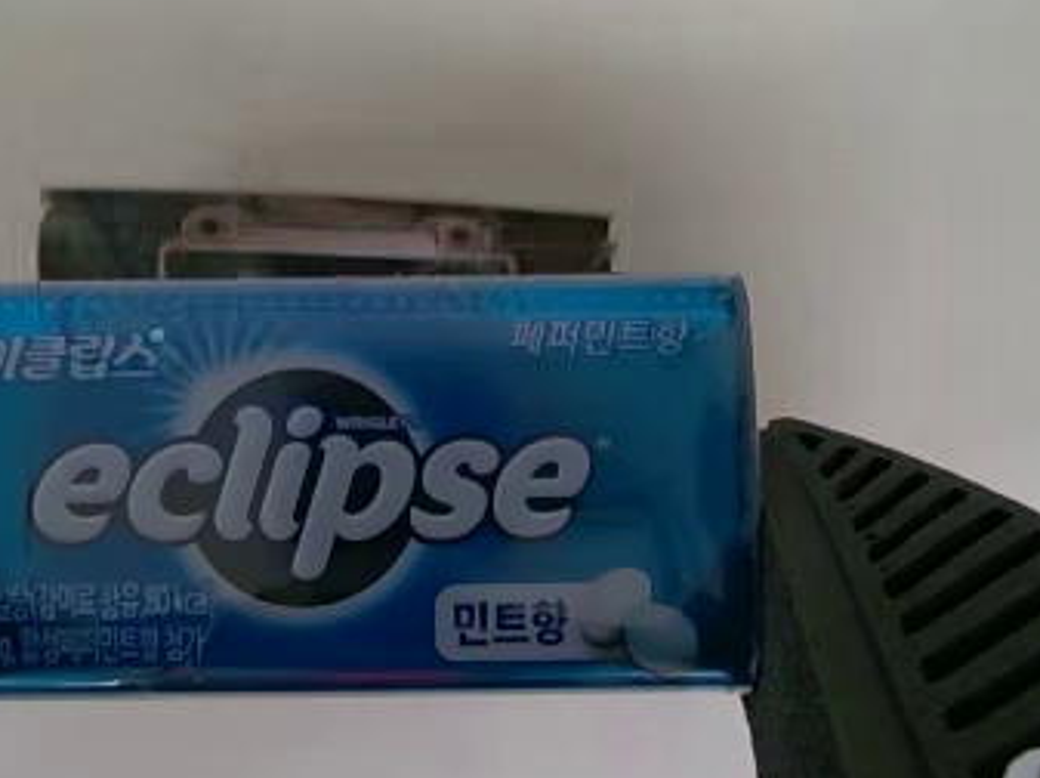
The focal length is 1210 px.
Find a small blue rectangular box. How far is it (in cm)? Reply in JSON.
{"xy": [405, 480], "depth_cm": 10.5}
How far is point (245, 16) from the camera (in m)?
0.14
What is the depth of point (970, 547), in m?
0.09
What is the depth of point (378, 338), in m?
0.11
